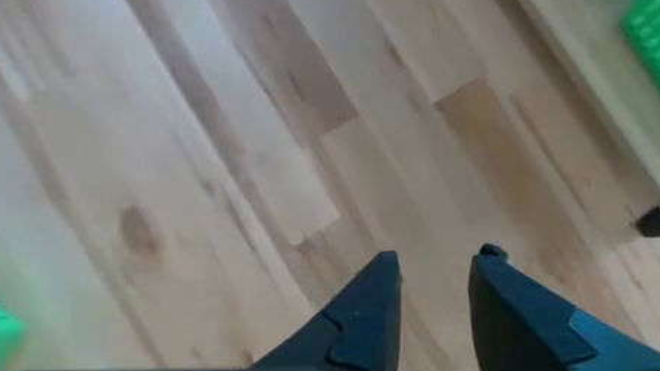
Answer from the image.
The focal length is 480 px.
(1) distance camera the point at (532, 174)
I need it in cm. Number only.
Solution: 29.2
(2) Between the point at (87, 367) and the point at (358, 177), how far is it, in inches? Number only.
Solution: 7.6
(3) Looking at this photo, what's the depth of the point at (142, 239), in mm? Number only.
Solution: 302
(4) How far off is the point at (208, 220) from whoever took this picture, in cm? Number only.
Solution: 30.1
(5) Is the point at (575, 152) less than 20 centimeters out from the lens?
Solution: no
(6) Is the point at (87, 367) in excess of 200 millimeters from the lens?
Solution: yes
